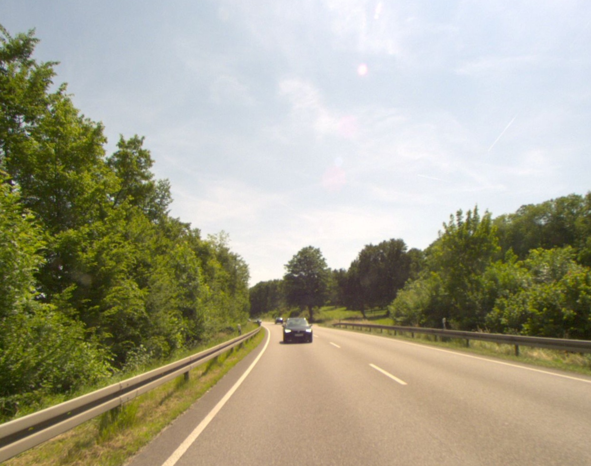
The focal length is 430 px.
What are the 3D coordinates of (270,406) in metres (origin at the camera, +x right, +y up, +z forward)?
(-0.46, -3.27, 7.73)

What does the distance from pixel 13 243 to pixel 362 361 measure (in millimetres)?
11116

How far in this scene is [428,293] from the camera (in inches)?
1379

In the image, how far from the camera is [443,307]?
99.6 feet

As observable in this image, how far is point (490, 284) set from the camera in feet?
77.5

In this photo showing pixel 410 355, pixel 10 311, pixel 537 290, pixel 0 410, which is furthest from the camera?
pixel 537 290

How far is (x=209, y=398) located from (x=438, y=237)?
23.9 metres

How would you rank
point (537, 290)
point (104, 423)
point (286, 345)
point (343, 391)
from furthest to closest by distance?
point (286, 345) → point (537, 290) → point (343, 391) → point (104, 423)

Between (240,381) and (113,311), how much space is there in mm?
6902

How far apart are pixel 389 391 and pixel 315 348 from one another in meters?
13.4

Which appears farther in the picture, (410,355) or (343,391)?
(410,355)

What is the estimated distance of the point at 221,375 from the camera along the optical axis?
1166 cm

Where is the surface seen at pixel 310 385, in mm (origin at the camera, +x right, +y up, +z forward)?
(354, -3675, 9986)

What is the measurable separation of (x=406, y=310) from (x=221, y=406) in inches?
1095

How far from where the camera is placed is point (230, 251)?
53.1 meters

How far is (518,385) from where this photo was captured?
29.9 feet

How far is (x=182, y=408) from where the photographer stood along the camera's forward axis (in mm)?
7573

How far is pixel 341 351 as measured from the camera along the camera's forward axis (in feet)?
64.1

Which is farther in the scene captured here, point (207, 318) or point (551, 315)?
point (207, 318)

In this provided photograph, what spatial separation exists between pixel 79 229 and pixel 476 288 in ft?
67.8

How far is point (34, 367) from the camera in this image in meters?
6.73

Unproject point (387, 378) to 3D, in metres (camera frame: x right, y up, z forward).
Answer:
(2.41, -3.77, 10.73)

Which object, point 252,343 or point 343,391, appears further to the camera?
point 252,343
